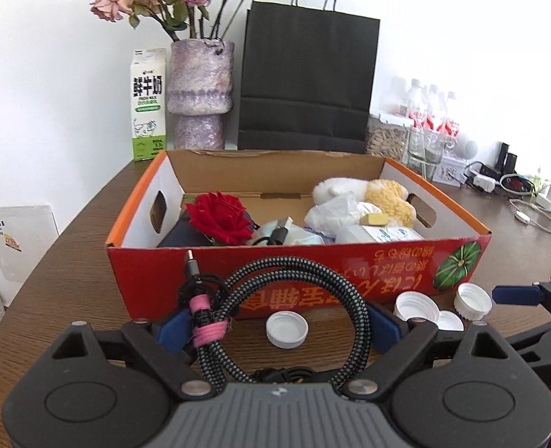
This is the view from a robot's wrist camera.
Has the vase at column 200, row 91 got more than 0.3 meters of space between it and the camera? Yes.
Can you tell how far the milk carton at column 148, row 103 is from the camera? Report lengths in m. The milk carton at column 148, row 103 sits about 0.48 meters away.
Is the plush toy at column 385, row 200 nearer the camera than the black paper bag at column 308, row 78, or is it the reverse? The plush toy.
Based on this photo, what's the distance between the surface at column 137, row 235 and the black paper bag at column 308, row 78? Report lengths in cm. About 43 centimeters, straight-line.
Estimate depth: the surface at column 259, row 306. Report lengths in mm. It's 200 millimeters away.
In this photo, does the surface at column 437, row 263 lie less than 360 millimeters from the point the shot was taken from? Yes.
